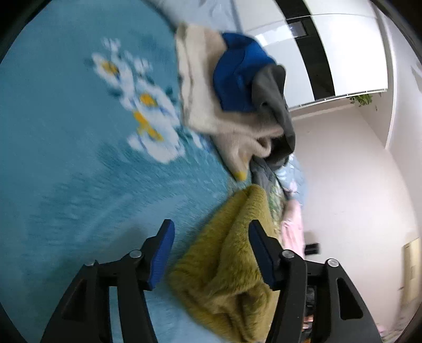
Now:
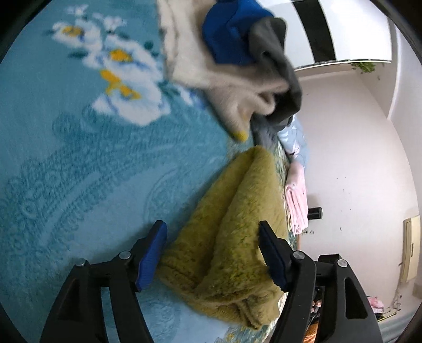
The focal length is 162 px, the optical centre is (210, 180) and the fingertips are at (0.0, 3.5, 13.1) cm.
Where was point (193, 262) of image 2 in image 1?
[200, 267]
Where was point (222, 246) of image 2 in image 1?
[227, 254]
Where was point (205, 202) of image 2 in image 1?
[208, 227]
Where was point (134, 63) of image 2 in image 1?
[159, 109]
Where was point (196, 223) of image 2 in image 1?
[202, 242]
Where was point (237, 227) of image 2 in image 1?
[237, 241]
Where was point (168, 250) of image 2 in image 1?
[180, 260]
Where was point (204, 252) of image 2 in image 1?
[209, 261]
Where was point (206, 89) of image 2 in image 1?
[214, 136]
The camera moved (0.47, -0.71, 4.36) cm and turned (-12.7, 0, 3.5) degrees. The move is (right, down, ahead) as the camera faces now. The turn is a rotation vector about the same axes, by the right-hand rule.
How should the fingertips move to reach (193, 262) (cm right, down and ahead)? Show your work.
Match in image 1: (200, 267)
Lens distortion: too large to triangulate
Estimated depth ~ 11.4 cm
Right of the camera ~ -1.3 cm
Down from the camera ~ 6.3 cm
From the fingertips = (right, down, depth) - fingertips = (-1.3, 6.3, 11.4) - (0.0, 3.5, 13.1) = (-1.3, 2.8, -1.7) cm
Would closing now pinch that exact spot? no
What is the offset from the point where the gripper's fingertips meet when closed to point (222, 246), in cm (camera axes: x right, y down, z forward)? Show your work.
Match in image 1: (227, 254)
Lens distortion: too large to triangulate
Estimated depth ~ 10.9 cm
Right of the camera ~ 0.8 cm
Down from the camera ~ 4.7 cm
From the fingertips = (right, down, depth) - fingertips = (0.8, 4.7, 10.9) - (0.0, 3.5, 13.1) = (0.8, 1.2, -2.2) cm
Would closing now pinch that exact spot? yes
